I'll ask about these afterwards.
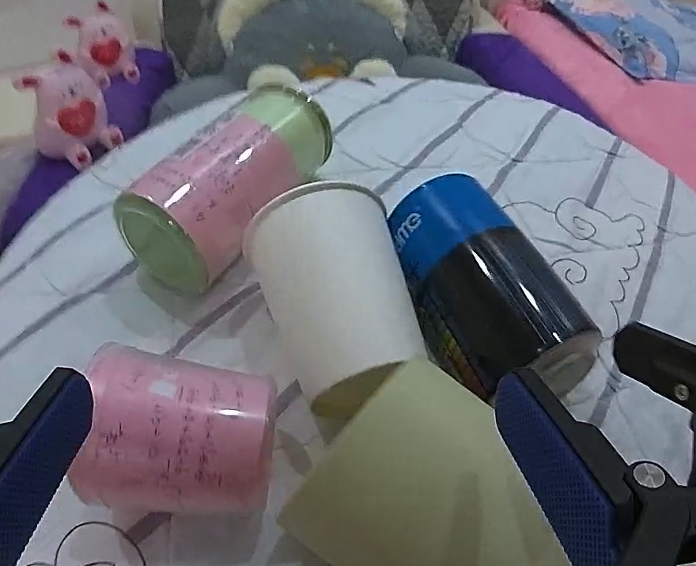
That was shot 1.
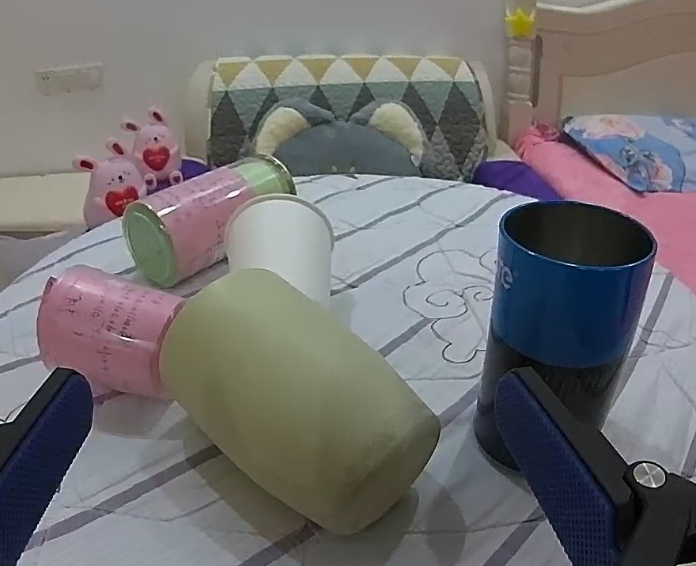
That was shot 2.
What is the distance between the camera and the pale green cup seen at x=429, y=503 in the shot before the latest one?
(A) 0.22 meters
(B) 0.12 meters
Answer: (B) 0.12 meters
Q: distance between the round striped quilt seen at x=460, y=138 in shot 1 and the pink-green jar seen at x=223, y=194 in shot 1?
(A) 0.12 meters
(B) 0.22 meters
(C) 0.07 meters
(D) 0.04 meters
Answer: (B) 0.22 meters
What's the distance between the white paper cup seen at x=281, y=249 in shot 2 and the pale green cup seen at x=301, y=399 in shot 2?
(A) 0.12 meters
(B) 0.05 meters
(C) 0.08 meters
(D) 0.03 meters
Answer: (A) 0.12 meters
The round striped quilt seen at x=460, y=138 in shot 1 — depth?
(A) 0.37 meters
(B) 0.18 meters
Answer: (A) 0.37 meters
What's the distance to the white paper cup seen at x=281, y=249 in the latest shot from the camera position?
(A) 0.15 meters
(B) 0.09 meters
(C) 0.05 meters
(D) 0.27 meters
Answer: (D) 0.27 meters
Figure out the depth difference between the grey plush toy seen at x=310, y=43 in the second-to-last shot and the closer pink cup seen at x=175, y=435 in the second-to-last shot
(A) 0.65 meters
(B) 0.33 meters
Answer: (A) 0.65 meters
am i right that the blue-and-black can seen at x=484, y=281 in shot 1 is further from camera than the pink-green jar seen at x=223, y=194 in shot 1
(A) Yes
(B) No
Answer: (B) No
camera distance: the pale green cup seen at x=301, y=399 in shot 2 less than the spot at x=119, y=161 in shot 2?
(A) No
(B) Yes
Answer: (B) Yes
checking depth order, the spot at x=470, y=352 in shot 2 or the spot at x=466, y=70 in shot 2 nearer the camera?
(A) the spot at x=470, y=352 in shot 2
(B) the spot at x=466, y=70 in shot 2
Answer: (A) the spot at x=470, y=352 in shot 2
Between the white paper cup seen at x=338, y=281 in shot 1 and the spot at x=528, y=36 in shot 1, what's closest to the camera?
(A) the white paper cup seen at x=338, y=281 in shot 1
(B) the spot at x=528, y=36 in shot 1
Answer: (A) the white paper cup seen at x=338, y=281 in shot 1
